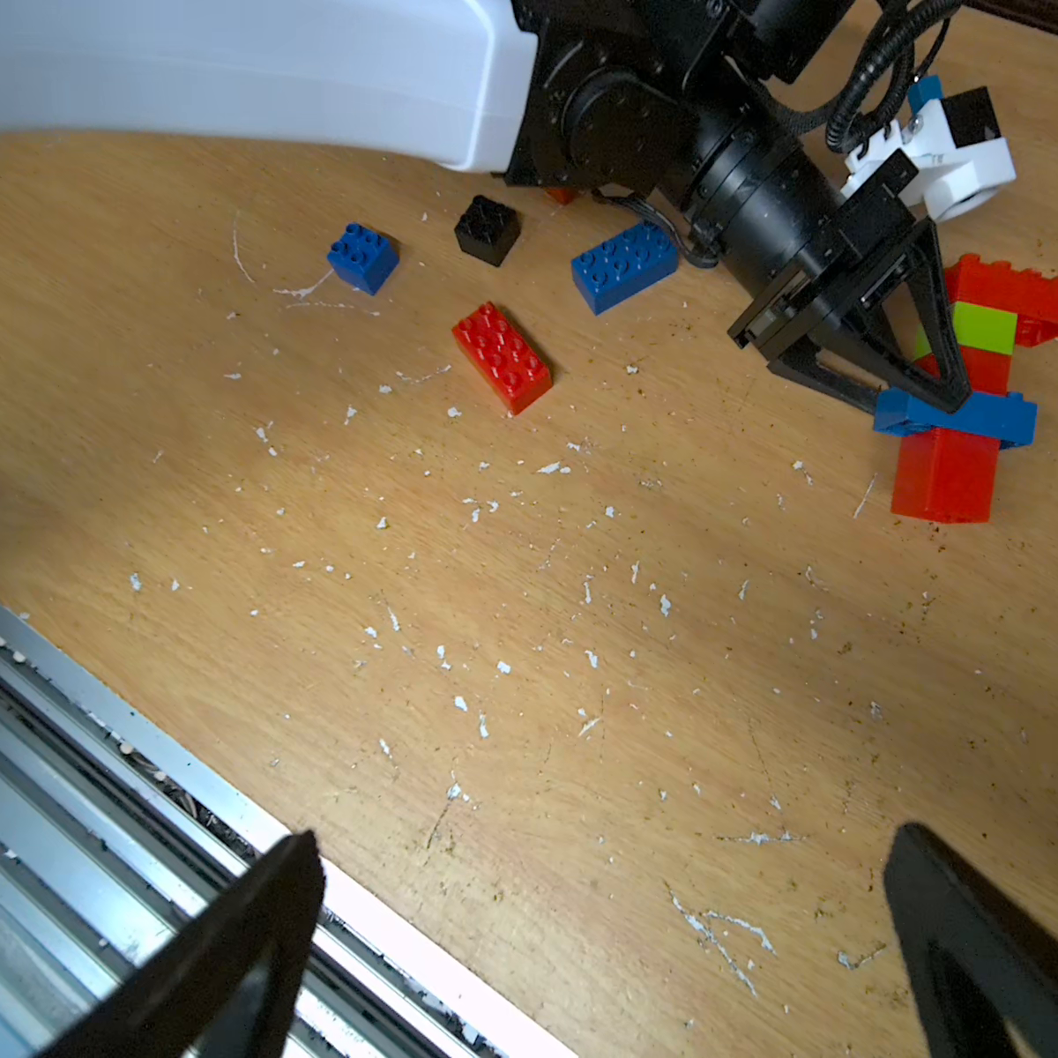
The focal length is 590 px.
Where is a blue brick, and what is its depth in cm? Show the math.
Pixel: (616, 270)
Endpoints: (580, 290), (670, 241)
Size in pixels = √((670 - 580)² + (290 - 241)²) = 102 px
True size ≈ 6.5 cm
Depth = focal length · true size / size in pixels = 590 · 6.5 / 102 = 37.6 cm
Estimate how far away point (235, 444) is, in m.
0.383
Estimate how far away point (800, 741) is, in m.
0.311
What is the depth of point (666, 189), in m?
0.294
